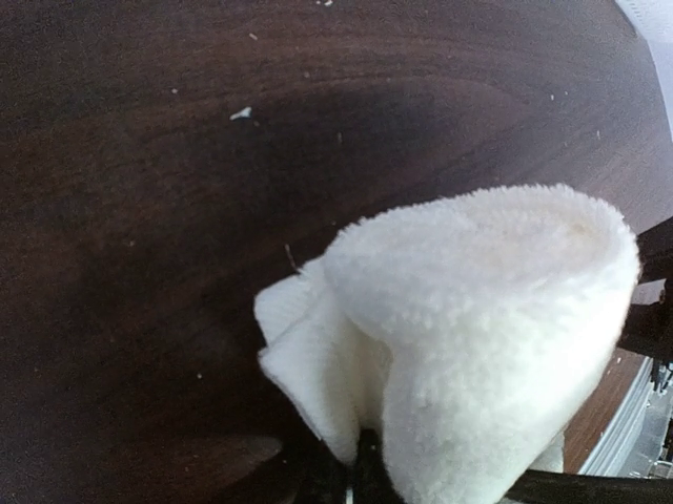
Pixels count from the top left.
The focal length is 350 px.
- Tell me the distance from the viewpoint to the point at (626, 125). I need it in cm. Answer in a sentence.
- From the lens, the point at (626, 125) is about 22.0 centimeters away.
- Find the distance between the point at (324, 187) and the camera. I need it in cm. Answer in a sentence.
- The camera sees the point at (324, 187) at a depth of 9.2 centimeters.
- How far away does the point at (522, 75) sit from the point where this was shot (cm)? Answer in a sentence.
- The camera is separated from the point at (522, 75) by 13.7 centimeters.
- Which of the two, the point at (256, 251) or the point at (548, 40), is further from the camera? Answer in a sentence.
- Looking at the point at (256, 251) and the point at (548, 40), the one further back is the point at (548, 40).
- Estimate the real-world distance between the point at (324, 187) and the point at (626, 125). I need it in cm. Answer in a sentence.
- Measured in 3D, the distance from the point at (324, 187) to the point at (626, 125) is 29.3 centimeters.
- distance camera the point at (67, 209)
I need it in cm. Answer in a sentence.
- The estimated depth of the point at (67, 209) from the camera is 6.2 centimeters.
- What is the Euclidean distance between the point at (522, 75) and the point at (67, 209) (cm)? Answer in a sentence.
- The vector from the point at (522, 75) to the point at (67, 209) has a length of 18.1 centimeters.
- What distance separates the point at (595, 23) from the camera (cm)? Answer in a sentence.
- Relative to the camera, the point at (595, 23) sits at a depth of 20.0 centimeters.
